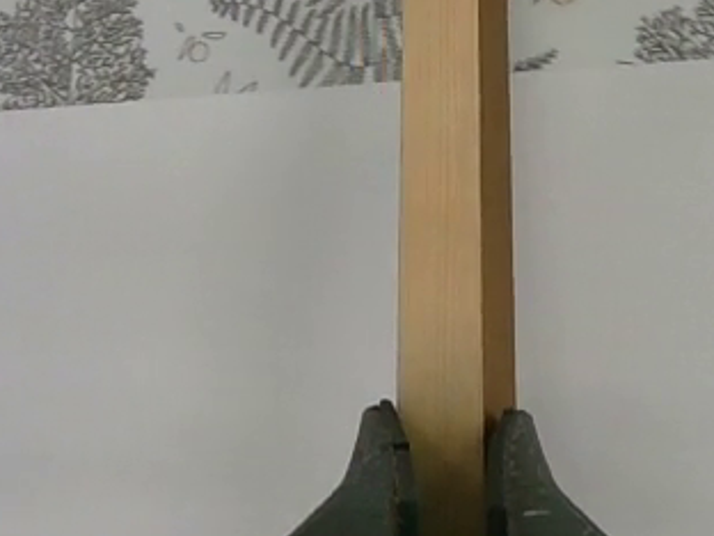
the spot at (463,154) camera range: 0.148 metres
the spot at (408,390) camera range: 0.140 metres
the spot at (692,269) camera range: 0.203 metres
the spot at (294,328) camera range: 0.247 metres
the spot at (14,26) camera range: 0.292 metres
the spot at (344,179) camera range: 0.242 metres
